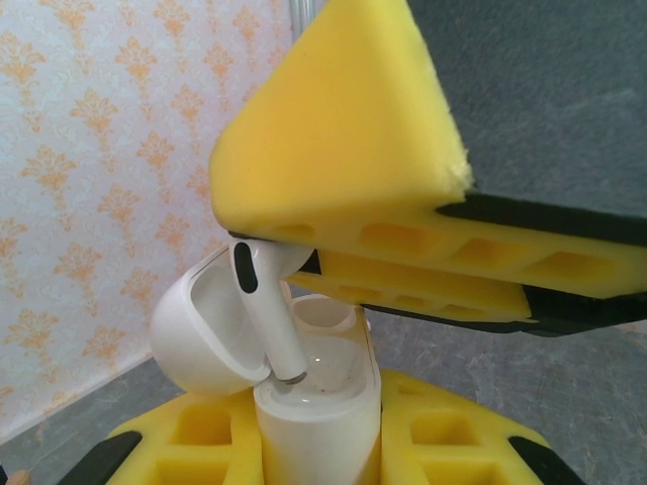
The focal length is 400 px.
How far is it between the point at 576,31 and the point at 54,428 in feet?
1.937

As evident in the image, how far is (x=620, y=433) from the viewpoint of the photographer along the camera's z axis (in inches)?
15.37

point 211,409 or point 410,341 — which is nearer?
point 211,409

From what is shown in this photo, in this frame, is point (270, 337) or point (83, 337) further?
point (83, 337)

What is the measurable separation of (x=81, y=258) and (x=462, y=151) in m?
0.585

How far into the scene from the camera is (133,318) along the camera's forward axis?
59.4 centimetres

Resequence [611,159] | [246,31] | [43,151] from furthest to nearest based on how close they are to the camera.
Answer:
[246,31] → [43,151] → [611,159]

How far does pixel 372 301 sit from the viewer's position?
93 millimetres

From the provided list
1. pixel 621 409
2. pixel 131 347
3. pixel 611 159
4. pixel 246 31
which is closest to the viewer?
pixel 611 159

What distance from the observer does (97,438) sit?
1.451 ft

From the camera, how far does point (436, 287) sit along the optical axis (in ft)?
0.263

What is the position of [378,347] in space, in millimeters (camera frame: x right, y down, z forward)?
(85, 146, 561)

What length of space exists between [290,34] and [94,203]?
1.616ft

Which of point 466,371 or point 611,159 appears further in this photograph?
point 466,371

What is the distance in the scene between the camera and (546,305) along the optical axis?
0.268ft

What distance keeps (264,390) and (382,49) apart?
0.169 feet

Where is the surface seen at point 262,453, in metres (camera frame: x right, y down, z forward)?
(-0.009, 0.033, 0.062)

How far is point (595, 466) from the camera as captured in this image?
36.1cm

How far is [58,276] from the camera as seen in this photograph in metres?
0.504

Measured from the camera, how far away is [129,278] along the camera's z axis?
0.580 metres

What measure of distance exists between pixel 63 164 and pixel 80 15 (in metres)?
0.183

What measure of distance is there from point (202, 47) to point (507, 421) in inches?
27.04

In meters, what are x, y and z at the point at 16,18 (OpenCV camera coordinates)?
(-0.334, -0.249, 0.438)
